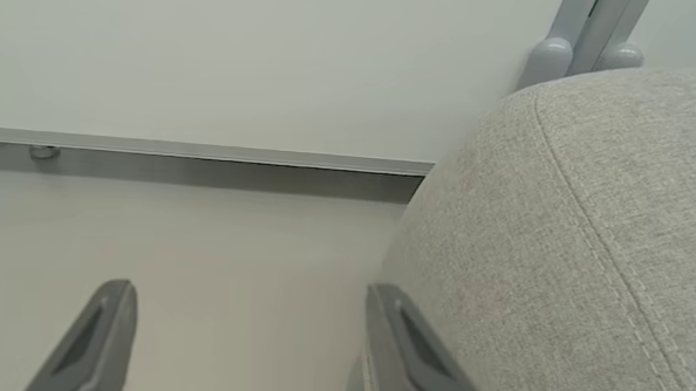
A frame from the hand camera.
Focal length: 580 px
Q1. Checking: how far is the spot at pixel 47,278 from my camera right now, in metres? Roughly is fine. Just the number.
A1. 0.57

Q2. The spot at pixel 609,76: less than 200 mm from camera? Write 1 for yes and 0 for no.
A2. 0

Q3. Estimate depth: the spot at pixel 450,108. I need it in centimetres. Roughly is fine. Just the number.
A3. 67

